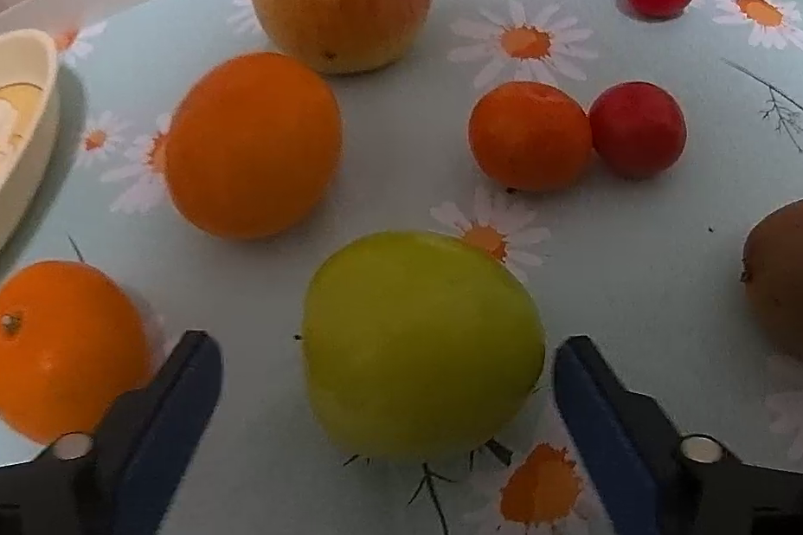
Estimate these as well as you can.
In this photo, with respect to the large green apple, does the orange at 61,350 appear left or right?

Left

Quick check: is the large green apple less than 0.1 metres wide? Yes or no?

Yes

